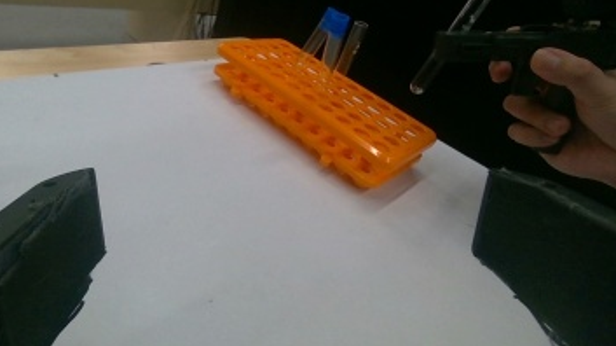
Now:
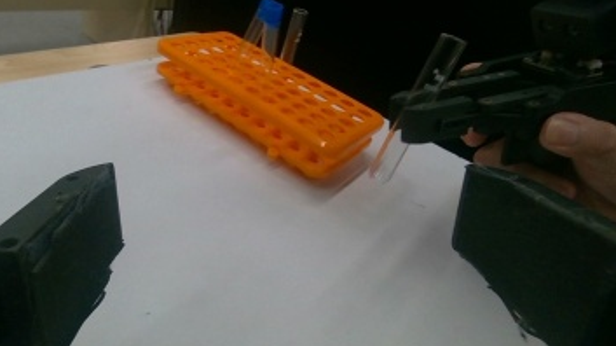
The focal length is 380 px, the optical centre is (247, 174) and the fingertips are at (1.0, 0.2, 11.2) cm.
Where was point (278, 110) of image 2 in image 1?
[334, 118]
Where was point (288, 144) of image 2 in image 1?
[342, 152]
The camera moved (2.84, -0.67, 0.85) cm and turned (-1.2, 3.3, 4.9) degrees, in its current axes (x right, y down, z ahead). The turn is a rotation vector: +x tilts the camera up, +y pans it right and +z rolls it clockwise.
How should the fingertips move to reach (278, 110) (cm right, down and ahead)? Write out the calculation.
Same point in image 1: (334, 118)
Lens distortion: small
Without the rotation = (334, 118) rotated by (1.2, -3.3, -4.9) degrees = (306, 104)
Parallax in x = 306 − 278 = 28 px
Pixels from centre = 306 − 247 = 59 px
Depth = (focal length × move right − pixels from centre × move ahead) ÷ parallax = (380 × 2.84 − 59 × 0.85) ÷ 28 = (1079.2 − 50.15) ÷ 28 = 1029.05 ÷ 28 = 36.8 cm
Right of the camera = (x − centre x) × depth ÷ focal length = (278 − 247) × 36.8 ÷ 380 = 3.0 cm
Down from the camera = (y − centre y) × depth ÷ focal length = (110 − 174) × 36.8 ÷ 380 = -6.2 cm
From the fingertips = (right, down, depth) − fingertips = (3.0, -6.2, 36.8) − (1.0, 0.2, 11.2) = (2.0, -6.4, 25.6) cm
Would the fingertips close on that exact spot? no
